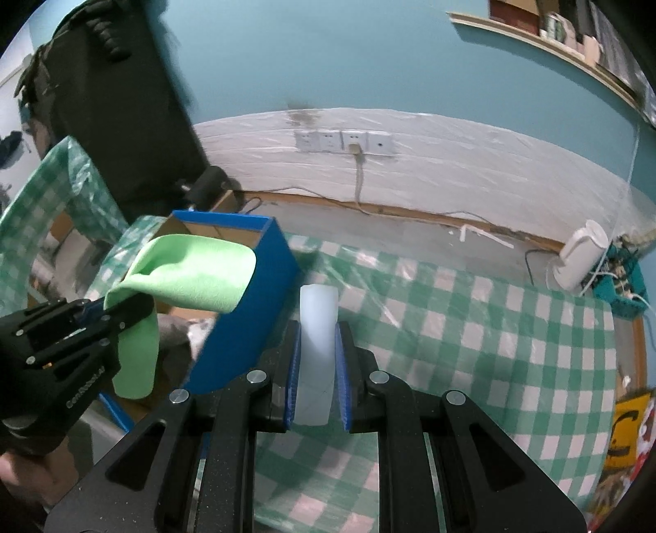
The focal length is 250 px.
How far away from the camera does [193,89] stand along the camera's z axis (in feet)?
2.410

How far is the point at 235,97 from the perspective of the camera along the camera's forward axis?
28.90 inches

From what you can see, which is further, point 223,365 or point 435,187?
point 435,187

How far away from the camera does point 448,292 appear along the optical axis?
318 mm

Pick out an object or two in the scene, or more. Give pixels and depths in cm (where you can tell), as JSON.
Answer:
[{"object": "white translucent block", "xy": [318, 328], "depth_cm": 11.2}, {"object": "bench", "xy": [472, 320], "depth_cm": 29.4}, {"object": "box", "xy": [263, 295], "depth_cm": 29.4}, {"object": "white kettle", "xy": [580, 258]}]

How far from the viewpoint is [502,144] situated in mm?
534

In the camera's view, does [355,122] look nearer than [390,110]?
No

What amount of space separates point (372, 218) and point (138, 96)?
1.038m

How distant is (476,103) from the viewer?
48.3cm

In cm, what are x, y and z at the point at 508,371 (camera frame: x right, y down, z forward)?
(25.7, 14.2, 24.6)

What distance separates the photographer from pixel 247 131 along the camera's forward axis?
33.55 inches

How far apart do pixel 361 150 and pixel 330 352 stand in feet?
2.604

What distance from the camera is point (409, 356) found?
0.954ft

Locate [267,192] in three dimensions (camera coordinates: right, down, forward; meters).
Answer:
(-0.224, -0.331, 1.101)

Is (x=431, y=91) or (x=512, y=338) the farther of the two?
(x=431, y=91)

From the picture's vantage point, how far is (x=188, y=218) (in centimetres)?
38.0

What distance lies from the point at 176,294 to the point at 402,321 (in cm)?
26.9

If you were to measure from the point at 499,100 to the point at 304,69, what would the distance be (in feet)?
1.875
